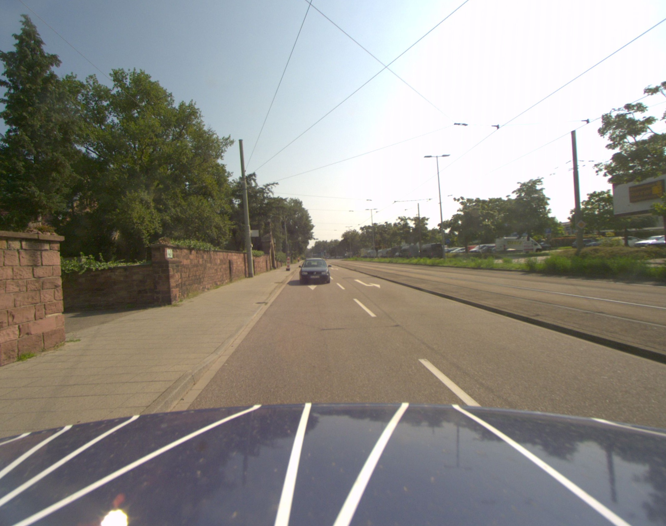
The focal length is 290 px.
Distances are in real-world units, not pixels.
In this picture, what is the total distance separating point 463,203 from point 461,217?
6.86 ft

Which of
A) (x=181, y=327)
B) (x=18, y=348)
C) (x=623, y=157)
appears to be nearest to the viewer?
(x=18, y=348)

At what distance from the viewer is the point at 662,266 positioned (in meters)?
10.2

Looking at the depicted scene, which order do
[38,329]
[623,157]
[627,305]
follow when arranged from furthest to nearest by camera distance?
[623,157] → [627,305] → [38,329]

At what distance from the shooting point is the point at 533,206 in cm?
3783

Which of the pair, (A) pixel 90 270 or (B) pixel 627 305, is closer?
(B) pixel 627 305

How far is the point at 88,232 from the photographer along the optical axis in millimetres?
24105

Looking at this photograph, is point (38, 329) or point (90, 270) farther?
point (90, 270)

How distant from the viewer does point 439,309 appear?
8.66 metres

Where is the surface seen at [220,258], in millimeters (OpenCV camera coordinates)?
(-6263, -248, 15322)

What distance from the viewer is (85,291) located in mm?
9242

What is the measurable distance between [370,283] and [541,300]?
28.6 feet

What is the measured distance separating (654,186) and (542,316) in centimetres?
2940

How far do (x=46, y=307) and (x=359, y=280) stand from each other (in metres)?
15.5

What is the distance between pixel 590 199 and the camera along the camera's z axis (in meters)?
50.3

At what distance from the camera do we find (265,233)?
1536 inches

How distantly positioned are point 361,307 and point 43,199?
492 inches

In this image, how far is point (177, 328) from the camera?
673 centimetres

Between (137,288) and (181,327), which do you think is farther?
(137,288)

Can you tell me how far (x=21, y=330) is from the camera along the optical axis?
4.04 metres

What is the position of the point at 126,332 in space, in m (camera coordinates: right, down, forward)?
(-4.91, 1.64, 6.40)

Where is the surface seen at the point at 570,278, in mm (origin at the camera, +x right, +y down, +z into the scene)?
(9986, 668, 13139)

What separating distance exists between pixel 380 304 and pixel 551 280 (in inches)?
333
